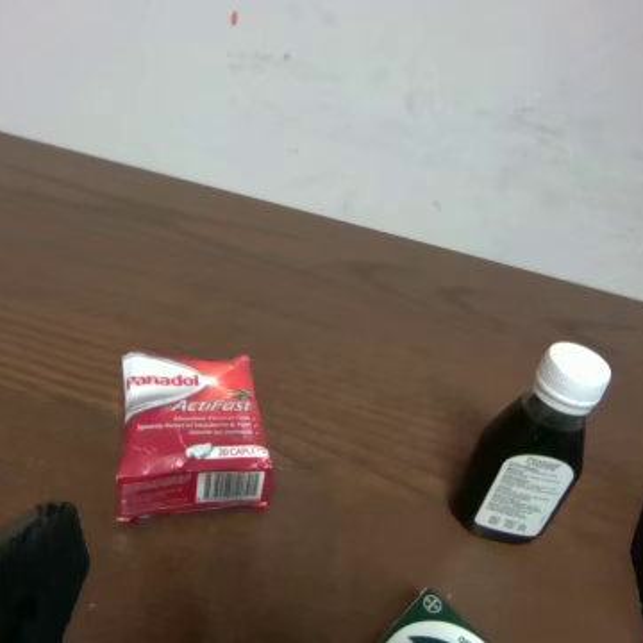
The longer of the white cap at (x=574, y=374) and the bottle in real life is the bottle.
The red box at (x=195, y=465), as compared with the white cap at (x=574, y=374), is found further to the left in the image.
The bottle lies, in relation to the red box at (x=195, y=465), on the right side of it in the image.
